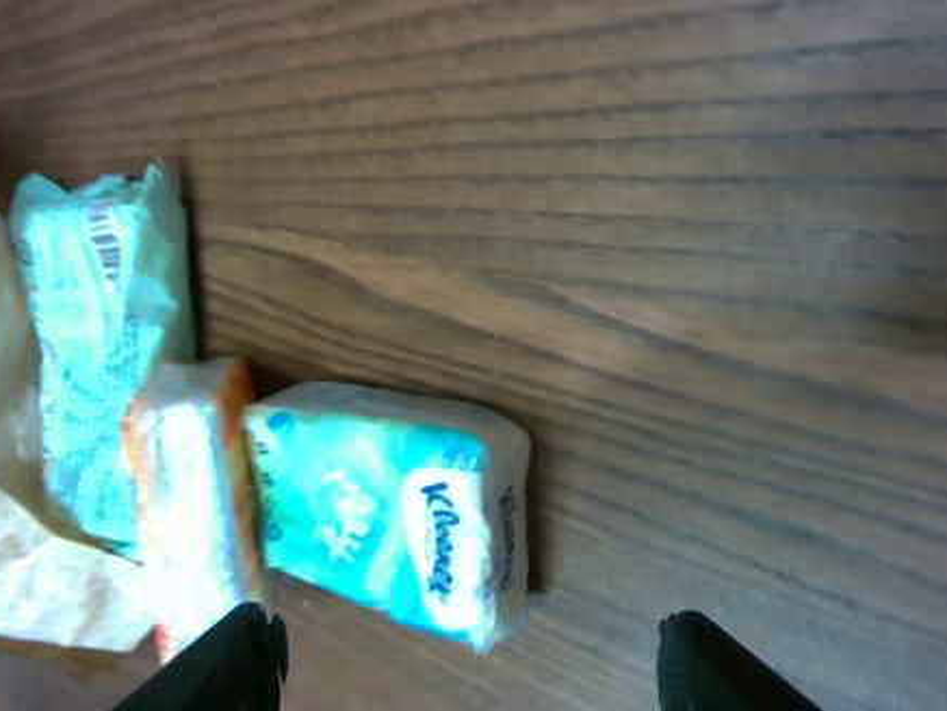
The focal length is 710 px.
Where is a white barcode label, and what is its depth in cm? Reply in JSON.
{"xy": [100, 224], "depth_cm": 20.2}
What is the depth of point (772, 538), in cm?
14.5
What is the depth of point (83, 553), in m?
0.223
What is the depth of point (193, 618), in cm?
18.2
